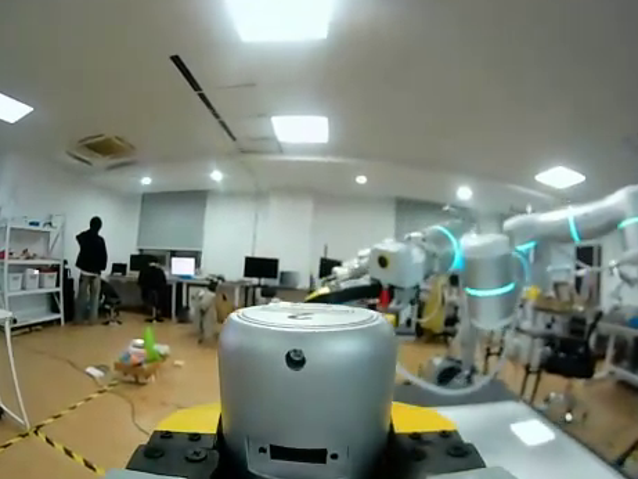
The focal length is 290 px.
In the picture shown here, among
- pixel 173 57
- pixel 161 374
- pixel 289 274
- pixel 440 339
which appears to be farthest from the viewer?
pixel 289 274

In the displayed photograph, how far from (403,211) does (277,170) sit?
2387 millimetres

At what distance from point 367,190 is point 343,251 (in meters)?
1.159

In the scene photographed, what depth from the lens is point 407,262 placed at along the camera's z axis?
0.456m

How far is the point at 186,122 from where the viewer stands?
2.901 m

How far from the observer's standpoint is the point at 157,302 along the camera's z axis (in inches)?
177.30

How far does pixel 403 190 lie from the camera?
4.897 m

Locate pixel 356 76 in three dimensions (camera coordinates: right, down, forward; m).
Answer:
(0.317, -1.389, 2.203)

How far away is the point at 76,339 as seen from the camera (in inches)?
102.33

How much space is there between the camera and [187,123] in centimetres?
293.7

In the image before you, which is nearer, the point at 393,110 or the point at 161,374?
the point at 161,374

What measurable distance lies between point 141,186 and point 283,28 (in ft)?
14.566

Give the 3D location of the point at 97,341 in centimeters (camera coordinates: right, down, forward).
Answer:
(-278.7, 117.4, 274.3)

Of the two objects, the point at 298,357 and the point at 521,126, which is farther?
the point at 521,126

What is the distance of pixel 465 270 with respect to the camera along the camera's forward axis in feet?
1.672

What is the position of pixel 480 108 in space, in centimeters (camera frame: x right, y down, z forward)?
(153.0, -130.1, 230.3)

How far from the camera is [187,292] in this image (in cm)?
496.4

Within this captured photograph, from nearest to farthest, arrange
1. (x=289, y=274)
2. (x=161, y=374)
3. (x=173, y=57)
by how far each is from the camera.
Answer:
1. (x=173, y=57)
2. (x=161, y=374)
3. (x=289, y=274)

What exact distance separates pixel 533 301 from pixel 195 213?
19.761 ft

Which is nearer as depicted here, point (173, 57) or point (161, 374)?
point (173, 57)

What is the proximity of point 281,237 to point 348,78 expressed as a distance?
3359mm

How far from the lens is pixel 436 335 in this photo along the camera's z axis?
4.491 metres

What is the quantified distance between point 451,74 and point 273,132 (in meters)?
2.091
